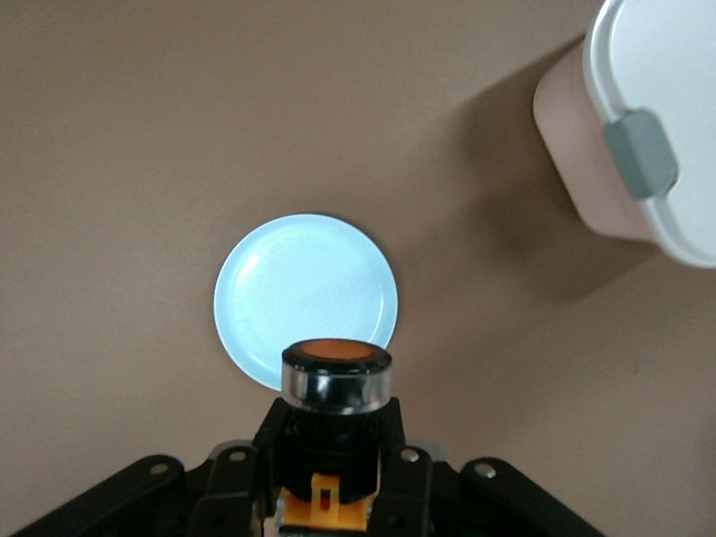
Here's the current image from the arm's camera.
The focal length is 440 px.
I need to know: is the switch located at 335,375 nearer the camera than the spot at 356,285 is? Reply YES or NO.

YES.

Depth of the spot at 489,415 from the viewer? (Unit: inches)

19.5 in.

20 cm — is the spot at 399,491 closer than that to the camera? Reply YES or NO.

YES.

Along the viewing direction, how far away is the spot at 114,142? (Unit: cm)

41.9 cm.

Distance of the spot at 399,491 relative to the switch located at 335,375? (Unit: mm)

40 mm.

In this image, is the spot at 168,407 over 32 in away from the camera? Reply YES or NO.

NO.

